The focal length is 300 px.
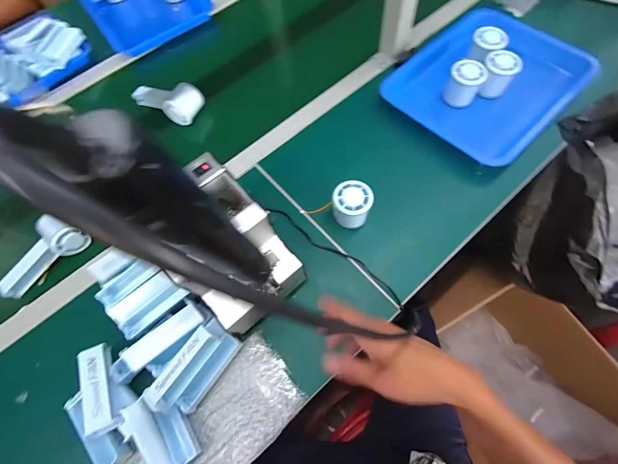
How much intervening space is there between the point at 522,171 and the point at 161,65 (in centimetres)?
80.0

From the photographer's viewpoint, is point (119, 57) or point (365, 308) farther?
point (119, 57)

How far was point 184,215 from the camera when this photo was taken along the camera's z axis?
146mm

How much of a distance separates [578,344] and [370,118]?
78.3cm

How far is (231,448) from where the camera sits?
373 mm

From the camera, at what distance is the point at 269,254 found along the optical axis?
39.2 cm

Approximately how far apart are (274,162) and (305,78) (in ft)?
2.152

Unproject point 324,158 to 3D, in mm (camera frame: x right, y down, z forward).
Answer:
(29, -135, 549)

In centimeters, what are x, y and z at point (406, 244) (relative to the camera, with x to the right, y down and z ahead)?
(15.7, 2.0, 47.7)

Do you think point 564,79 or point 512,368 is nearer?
point 564,79

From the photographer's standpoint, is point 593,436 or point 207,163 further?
point 593,436

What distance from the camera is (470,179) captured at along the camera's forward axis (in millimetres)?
505

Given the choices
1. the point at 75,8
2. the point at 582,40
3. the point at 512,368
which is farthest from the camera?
the point at 512,368

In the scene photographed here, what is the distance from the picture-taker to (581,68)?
1.805ft

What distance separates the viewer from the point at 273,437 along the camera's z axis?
376 millimetres

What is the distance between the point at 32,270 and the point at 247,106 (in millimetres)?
554

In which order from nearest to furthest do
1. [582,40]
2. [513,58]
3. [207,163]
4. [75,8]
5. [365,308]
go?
[207,163] < [365,308] < [513,58] < [582,40] < [75,8]

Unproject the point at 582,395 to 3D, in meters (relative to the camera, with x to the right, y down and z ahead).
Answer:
(0.741, 0.442, 0.806)

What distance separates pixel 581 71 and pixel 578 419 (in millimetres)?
900

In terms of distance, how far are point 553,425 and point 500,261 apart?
51.9cm

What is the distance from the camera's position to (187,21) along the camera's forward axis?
0.723 metres

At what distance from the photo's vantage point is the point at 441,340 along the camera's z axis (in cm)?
100.9

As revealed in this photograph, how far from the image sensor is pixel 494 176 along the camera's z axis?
0.500m
